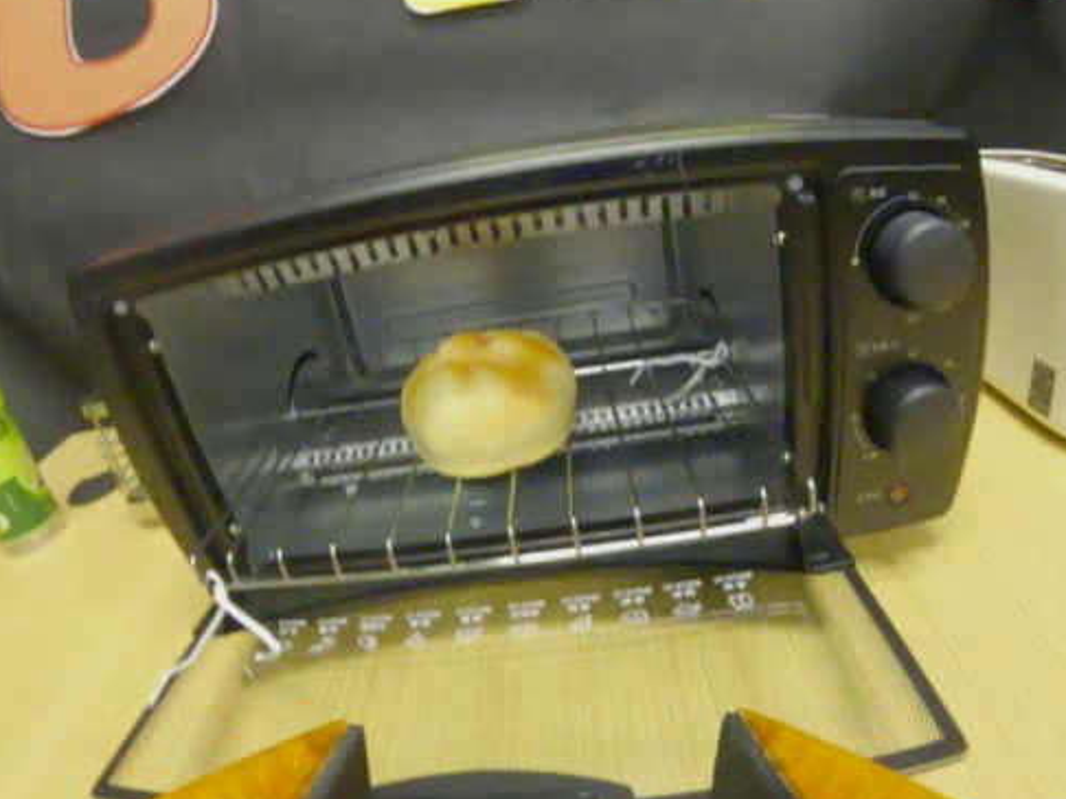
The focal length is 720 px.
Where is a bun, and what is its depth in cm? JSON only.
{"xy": [488, 389], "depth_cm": 25.3}
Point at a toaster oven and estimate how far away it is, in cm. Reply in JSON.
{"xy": [790, 389], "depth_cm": 25.1}
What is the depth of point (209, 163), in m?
0.545
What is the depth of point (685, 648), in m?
0.270
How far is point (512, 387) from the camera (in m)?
0.254
